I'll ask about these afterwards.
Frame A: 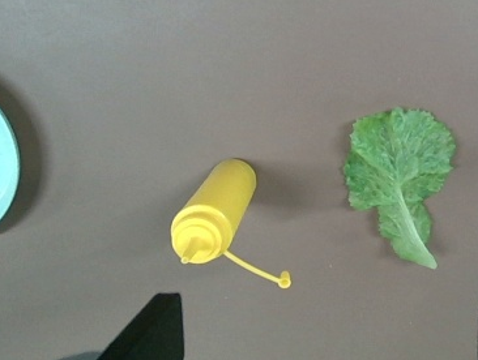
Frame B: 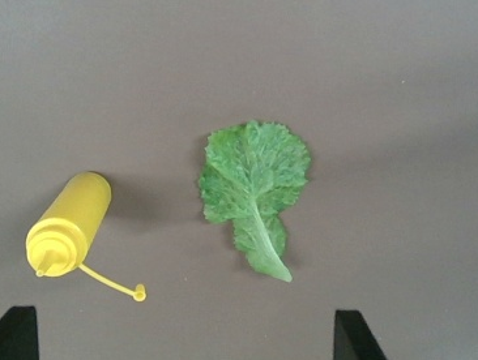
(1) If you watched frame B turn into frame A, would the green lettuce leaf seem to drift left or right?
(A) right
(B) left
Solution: A
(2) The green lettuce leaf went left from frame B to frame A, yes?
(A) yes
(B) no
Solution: B
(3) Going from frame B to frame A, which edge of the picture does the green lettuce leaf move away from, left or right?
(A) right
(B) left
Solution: B
